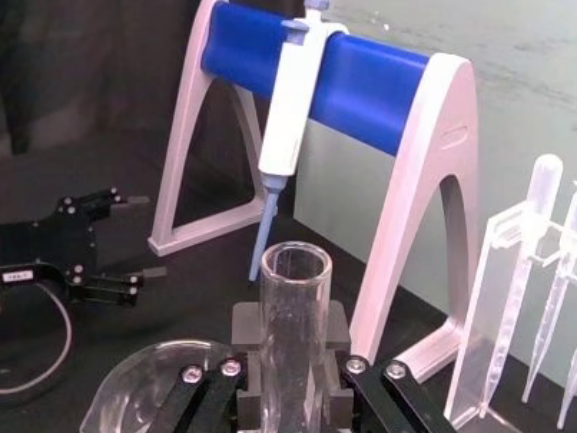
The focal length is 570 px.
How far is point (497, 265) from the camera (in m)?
0.347
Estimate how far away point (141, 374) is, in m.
0.325
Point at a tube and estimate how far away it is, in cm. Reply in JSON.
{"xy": [295, 267], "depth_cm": 14.4}
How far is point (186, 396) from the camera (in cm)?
12.8
